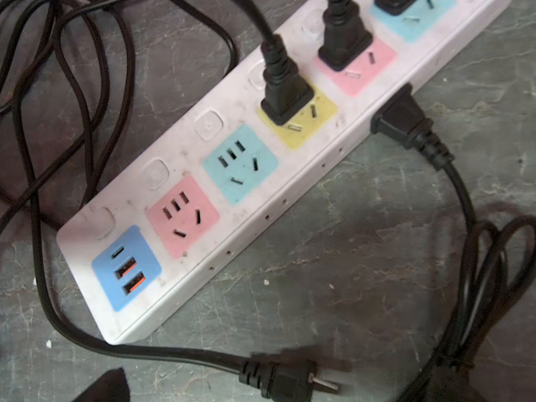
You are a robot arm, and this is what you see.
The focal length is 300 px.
**If the black two-prong plug at pixel (348, 38) were in the middle of the frame, which direction, left or right, would the camera turn to put the power strip at pixel (218, 177) there instead?**
left

**If a sideways scanning beam hits the black two-prong plug at pixel (348, 38) after the power strip at pixel (218, 177), is it travelling toward the right or left?**
right

